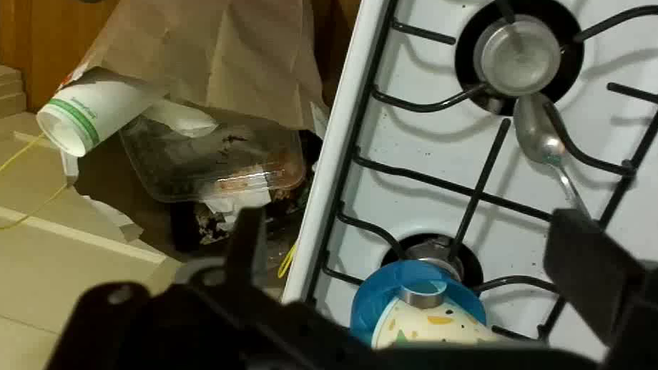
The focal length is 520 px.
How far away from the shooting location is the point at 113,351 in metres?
0.090

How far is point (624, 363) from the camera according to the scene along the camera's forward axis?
85 millimetres

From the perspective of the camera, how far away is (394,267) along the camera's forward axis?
46.6 centimetres

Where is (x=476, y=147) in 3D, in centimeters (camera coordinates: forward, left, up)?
(47.9, -13.3, 3.4)

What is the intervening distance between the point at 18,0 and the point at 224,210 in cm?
121.2

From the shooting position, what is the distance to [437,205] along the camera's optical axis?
0.508 meters

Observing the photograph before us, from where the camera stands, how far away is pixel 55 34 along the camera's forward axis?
1490mm

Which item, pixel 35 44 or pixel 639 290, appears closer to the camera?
pixel 639 290

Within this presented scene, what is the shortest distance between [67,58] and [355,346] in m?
1.671

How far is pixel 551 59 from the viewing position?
426mm

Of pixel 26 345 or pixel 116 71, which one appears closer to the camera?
pixel 116 71

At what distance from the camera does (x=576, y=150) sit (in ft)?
1.354

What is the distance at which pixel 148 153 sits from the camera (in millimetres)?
704

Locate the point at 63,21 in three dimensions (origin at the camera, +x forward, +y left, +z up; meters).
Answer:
(1.471, 0.766, 0.470)

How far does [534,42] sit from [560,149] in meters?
0.089

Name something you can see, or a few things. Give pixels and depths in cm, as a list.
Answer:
- paper bag (229, 34): 61.2 cm
- spoon (538, 136): 43.2 cm

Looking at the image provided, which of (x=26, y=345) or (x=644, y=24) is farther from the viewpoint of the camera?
(x=26, y=345)

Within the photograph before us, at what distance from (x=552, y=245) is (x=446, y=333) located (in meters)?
0.270
